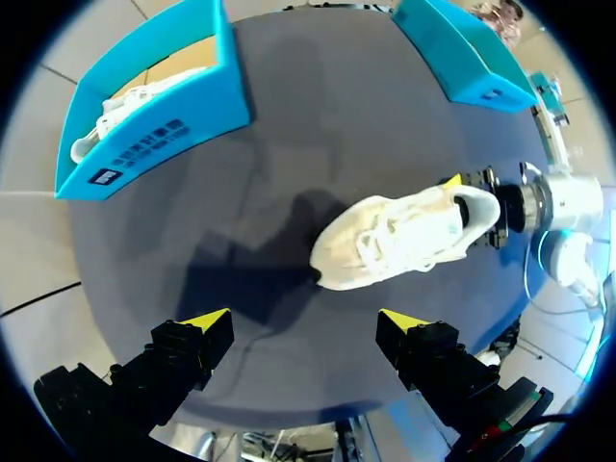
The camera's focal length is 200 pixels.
Input: Give the depth of the spot at pixel (422, 163) relative to the camera. Don't use digits.
Output: Twenty-nine centimetres.
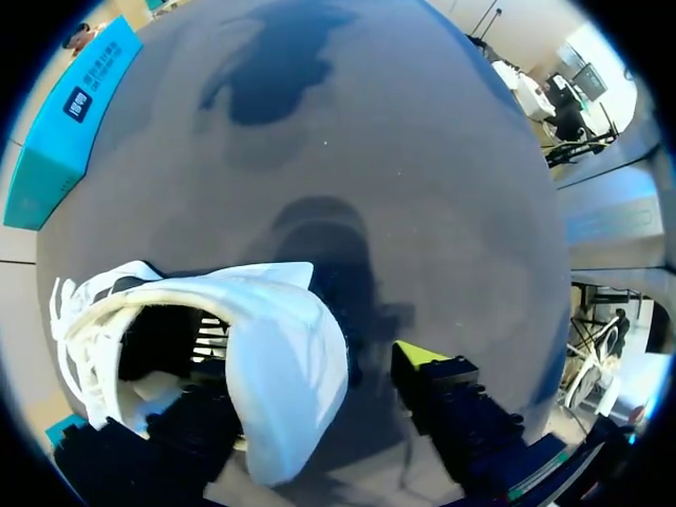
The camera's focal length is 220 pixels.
Input: Give the depth of the spot at pixel (301, 233) relative to the camera. Don't use digits.
Output: Sixteen centimetres.
